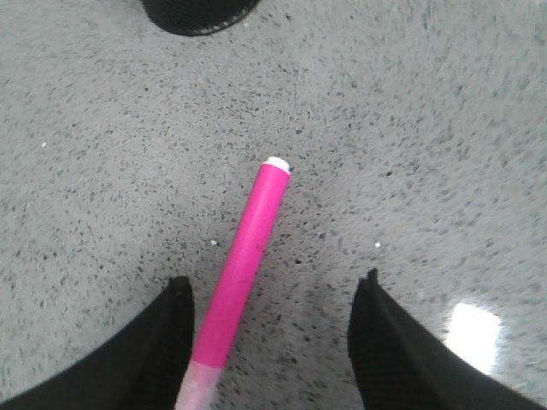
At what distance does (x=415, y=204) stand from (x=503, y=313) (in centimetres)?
5.7

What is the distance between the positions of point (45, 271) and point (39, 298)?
14mm

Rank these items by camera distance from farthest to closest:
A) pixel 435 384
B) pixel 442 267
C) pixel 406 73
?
pixel 406 73, pixel 442 267, pixel 435 384

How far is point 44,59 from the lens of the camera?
0.266m

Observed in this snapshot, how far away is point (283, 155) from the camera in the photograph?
0.217 meters

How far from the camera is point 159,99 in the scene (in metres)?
0.241

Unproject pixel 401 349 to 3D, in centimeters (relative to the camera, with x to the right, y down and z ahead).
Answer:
(2.4, 3.0, 8.0)

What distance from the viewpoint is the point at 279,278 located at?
196 millimetres

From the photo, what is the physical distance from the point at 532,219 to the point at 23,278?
0.806ft

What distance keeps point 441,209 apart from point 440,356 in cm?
12.6

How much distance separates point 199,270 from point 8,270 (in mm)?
103

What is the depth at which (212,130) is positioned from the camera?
22.8 cm

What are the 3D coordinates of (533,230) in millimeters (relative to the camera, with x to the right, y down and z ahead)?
(112, 18, 184)

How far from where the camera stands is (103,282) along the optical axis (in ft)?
0.689

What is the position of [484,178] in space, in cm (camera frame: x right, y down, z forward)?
(9.6, -0.4, 19.5)

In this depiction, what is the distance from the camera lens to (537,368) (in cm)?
16.7

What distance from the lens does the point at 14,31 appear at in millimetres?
279

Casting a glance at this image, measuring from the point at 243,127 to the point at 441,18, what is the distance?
0.396 ft

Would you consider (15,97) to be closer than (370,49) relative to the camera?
No

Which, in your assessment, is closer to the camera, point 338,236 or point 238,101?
point 338,236

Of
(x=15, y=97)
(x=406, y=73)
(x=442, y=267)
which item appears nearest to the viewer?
(x=442, y=267)

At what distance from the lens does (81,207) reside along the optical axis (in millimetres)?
226

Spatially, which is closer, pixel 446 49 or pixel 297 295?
pixel 297 295
